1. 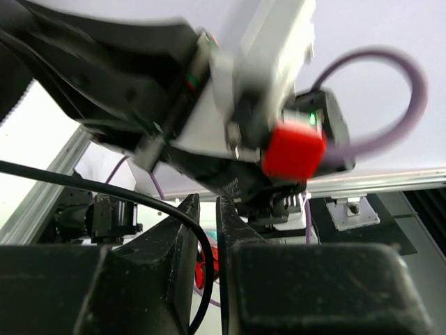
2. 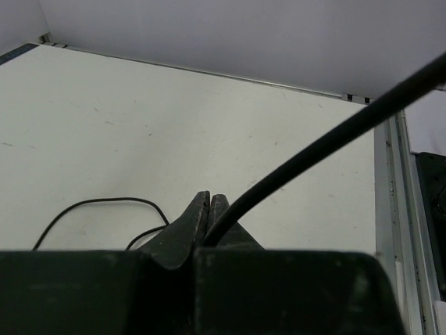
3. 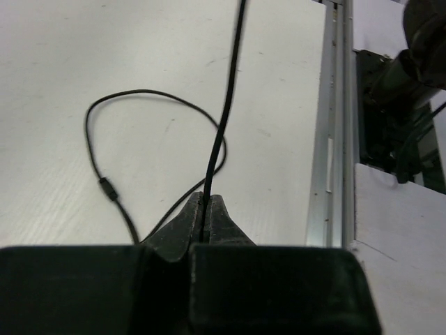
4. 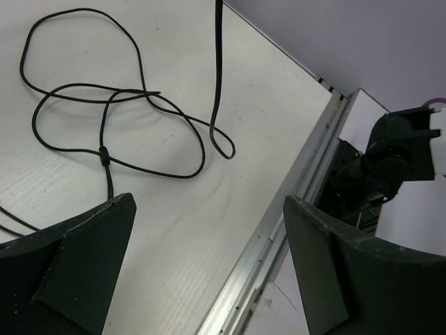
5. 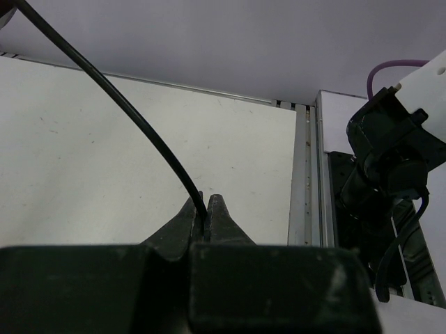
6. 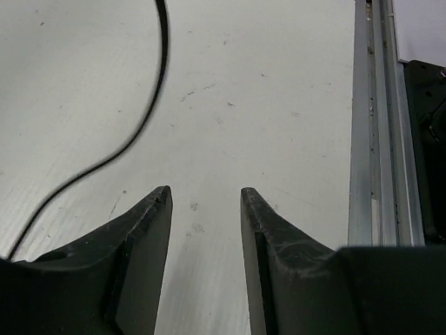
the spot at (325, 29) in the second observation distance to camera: 0.514 m.
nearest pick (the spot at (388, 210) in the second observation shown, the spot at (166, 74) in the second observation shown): The spot at (388, 210) in the second observation shown.
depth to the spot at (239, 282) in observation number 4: 0.296 m.
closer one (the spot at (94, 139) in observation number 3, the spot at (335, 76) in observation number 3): The spot at (94, 139) in observation number 3.
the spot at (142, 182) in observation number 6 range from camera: 0.236 m.
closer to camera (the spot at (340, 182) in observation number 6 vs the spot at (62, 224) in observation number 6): The spot at (62, 224) in observation number 6.
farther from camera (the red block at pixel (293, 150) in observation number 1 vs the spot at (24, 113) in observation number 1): The spot at (24, 113) in observation number 1.
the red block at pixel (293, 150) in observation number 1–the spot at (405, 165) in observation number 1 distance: 0.824 m.
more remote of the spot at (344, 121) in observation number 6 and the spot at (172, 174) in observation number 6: The spot at (344, 121) in observation number 6.
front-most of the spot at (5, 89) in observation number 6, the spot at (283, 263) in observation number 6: The spot at (283, 263) in observation number 6.
